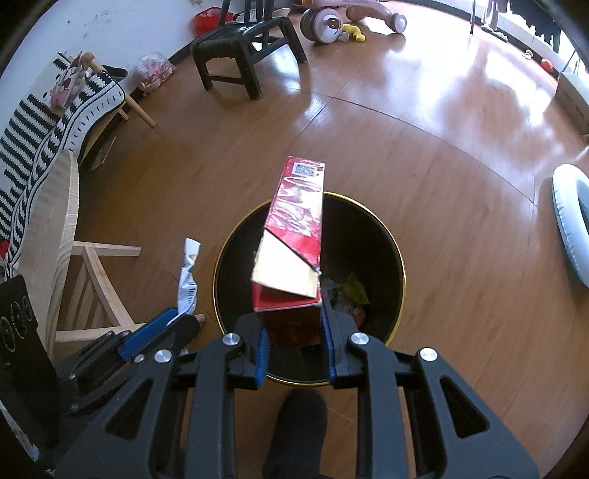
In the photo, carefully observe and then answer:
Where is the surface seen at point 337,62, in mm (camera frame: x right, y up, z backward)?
(190, 804, -772)

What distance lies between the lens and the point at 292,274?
0.082 m

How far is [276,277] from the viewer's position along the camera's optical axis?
8.1 cm

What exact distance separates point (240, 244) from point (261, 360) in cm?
25.6

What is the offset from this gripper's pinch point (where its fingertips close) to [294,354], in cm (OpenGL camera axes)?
(-0.3, -14.8, -20.5)

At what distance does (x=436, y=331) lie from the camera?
0.424 m

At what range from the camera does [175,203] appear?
0.700 m

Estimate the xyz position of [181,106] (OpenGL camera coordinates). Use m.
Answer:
(-0.607, 0.712, -0.930)

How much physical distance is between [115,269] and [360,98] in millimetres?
1151

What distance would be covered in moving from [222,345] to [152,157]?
108.2cm

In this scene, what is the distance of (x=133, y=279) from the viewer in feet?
2.150

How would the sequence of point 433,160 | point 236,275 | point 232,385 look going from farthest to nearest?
point 433,160 → point 236,275 → point 232,385

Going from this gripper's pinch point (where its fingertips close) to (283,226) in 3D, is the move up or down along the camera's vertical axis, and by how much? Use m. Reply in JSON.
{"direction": "up", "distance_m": 0.043}

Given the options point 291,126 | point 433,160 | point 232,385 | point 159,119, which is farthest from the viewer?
point 159,119

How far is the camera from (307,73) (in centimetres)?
77.7

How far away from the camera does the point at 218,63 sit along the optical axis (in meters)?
1.021

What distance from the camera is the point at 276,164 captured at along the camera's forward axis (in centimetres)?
64.4

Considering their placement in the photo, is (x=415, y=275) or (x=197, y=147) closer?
(x=415, y=275)

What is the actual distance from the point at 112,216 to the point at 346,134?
1.064m

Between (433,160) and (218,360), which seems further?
(433,160)

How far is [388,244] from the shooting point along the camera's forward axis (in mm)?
265

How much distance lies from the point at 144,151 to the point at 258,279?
1192 millimetres

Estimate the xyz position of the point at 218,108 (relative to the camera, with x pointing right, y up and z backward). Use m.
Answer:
(-0.335, 0.577, -0.821)

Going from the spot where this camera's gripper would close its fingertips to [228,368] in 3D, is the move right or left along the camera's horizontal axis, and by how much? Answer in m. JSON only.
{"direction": "left", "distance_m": 0.025}

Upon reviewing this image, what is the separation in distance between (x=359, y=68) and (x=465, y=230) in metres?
0.781

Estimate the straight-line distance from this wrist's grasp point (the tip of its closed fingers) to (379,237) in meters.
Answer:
0.193

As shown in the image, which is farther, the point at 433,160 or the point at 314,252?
the point at 433,160
